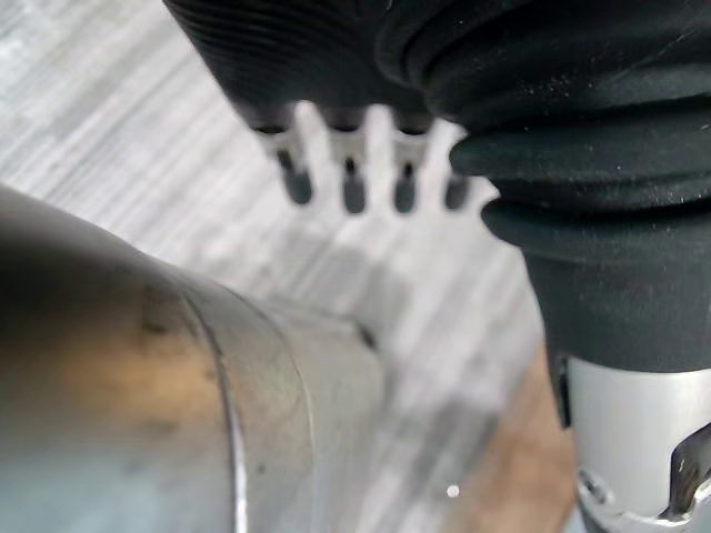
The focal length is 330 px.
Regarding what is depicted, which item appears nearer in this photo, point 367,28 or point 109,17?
point 367,28

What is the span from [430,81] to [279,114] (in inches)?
2.05

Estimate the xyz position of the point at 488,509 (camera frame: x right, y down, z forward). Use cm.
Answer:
(17.8, 34.4, 49.8)

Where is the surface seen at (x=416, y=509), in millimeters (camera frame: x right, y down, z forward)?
(72, 345, 500)

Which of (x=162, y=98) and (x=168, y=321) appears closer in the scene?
(x=168, y=321)

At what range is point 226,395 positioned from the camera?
0.378 feet

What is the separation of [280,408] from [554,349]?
11.3cm

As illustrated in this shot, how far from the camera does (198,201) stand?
516 millimetres

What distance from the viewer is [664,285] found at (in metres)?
0.060

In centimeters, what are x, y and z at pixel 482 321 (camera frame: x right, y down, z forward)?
(19.4, 7.6, 56.6)

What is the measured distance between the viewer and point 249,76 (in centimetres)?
8.3

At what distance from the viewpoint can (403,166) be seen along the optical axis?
14.9 centimetres

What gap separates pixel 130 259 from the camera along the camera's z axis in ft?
0.373

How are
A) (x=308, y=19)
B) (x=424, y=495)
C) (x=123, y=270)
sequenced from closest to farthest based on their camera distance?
(x=308, y=19) → (x=123, y=270) → (x=424, y=495)

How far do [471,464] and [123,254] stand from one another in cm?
56.5

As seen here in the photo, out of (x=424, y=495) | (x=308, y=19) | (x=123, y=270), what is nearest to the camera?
(x=308, y=19)

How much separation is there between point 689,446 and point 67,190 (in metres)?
0.675

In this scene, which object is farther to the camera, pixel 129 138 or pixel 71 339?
pixel 129 138

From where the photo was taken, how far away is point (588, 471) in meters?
0.096

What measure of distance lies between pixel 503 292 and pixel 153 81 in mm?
668

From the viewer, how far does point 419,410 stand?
1.718 feet

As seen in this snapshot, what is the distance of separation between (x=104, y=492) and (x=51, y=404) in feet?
0.079

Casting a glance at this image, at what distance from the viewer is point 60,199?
0.484 metres
